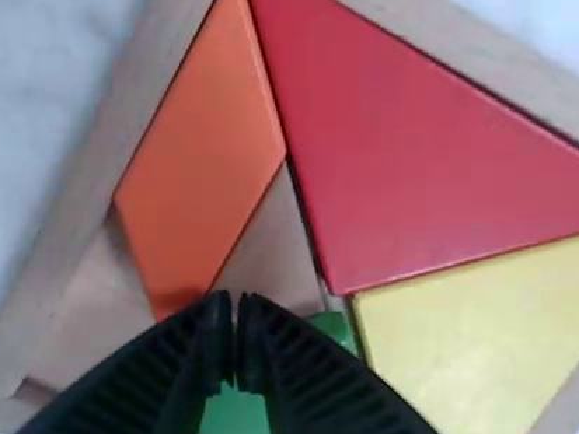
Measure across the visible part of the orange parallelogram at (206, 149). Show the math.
Actual span: about 2.4 cm
Endpoints: (153, 121), (270, 183)
Apparent span = sqrt((270 - 153)^2 + (183 - 121)^2) = 132 px
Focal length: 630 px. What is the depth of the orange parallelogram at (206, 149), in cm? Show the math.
Depth = focal length * actual span / apparent span = 630 * 2.4 / 132 = 11.5 cm
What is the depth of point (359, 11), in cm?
11.0
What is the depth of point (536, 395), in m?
0.131
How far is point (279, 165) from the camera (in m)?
0.119
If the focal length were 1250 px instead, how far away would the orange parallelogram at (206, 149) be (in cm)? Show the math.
Depth = focal length * actual span / apparent span = 1250 * 2.4 / 132 = 22.7 cm
